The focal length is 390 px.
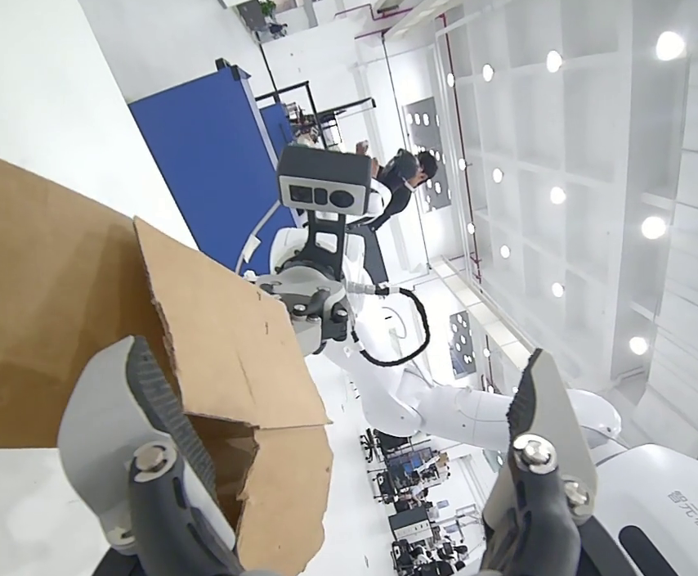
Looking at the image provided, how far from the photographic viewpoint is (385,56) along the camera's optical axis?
22.824 feet

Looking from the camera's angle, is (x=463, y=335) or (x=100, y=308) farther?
(x=463, y=335)

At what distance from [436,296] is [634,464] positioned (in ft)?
22.209

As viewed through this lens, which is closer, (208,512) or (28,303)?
(208,512)

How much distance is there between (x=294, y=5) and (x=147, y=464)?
8126 mm

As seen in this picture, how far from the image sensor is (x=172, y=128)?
0.979 meters

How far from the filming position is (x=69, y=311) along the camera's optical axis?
0.417 feet

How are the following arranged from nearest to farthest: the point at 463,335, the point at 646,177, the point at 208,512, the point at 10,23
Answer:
1. the point at 208,512
2. the point at 10,23
3. the point at 646,177
4. the point at 463,335

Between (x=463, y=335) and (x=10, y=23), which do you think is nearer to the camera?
(x=10, y=23)

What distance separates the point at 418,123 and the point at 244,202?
6791 mm

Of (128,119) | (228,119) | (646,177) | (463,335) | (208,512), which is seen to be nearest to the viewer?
(208,512)

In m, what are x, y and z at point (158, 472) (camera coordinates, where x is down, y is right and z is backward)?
(0.036, -0.037, -0.073)

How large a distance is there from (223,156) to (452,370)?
6498 mm

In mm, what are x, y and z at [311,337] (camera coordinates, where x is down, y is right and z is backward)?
(35, -26, -273)

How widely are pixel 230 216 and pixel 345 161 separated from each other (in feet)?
2.666

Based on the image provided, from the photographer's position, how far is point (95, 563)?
24.7 cm

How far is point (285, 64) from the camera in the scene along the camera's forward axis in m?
6.830

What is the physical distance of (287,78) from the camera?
22.491 ft

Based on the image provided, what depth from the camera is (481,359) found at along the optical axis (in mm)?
6800

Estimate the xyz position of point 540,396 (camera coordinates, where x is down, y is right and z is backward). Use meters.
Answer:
(0.028, 0.051, -0.097)

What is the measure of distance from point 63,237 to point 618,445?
1.987ft

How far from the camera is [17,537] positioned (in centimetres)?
20.7

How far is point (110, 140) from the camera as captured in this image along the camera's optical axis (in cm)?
51.0
